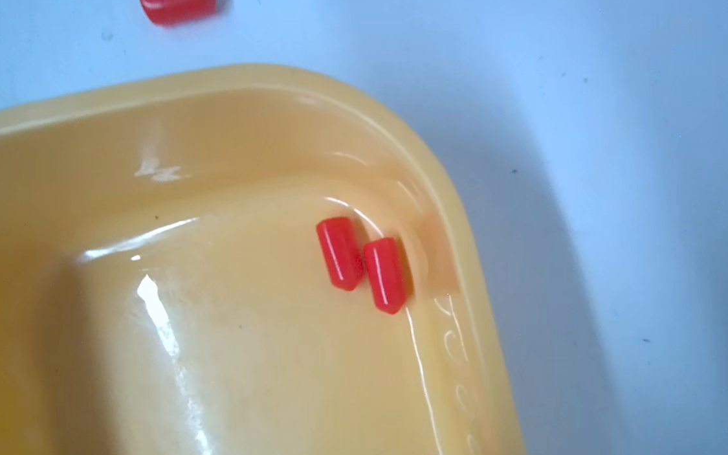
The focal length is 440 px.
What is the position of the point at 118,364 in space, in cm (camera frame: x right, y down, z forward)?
(-8.4, 4.5, 16.3)

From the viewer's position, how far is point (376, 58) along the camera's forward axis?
17.3 centimetres

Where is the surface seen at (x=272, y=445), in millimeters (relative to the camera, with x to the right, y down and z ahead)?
(-31, 72, 156)

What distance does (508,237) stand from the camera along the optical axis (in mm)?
161

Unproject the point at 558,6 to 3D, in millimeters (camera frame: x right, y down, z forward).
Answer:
(79, -83, 171)

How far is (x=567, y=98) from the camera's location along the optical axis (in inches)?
6.55

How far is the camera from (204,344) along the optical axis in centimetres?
16.1

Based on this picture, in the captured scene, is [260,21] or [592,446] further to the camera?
[260,21]

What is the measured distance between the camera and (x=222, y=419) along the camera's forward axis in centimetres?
15.8

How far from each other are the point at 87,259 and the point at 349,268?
0.298ft

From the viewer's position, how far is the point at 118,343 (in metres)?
0.16

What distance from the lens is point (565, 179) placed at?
0.534 feet

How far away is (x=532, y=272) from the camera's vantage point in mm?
159

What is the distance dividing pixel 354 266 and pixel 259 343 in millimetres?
43

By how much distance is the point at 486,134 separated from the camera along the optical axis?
0.17 m

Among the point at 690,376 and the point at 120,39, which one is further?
the point at 120,39

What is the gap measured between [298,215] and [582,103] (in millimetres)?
118

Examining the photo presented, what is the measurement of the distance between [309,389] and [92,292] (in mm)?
82

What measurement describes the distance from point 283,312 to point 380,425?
51 millimetres

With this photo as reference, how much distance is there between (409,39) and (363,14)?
2.0 centimetres
